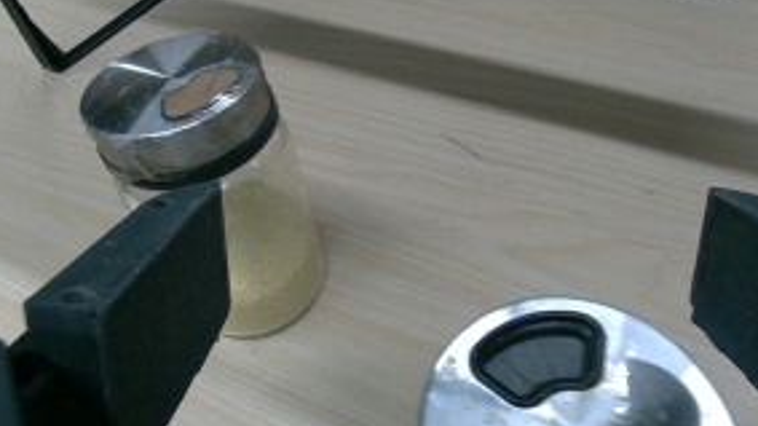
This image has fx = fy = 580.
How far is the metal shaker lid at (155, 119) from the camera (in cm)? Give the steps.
True size ≈ 4.9 cm
Edges: (97, 142), (262, 80)
Apparent size = sqrt((262 - 97)^2 + (142 - 80)^2) = 176 px
Distance = focal length * true size / apparent size = 580 * 4.9 / 176 = 16.1 cm
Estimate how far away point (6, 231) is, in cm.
28.0
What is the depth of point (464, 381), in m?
0.106
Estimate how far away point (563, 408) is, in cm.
10.1
